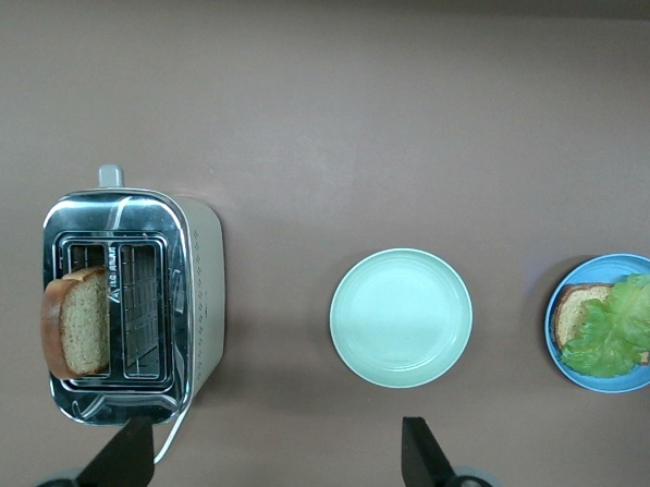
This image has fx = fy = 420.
[request] What direction, left or right, puts the gripper in line with the slice seen at 75,321?
[reply] Left.
[request] How far forward of the tool tip is the slice seen at 75,321, along the tool axis?
[reply] 23.7 cm.
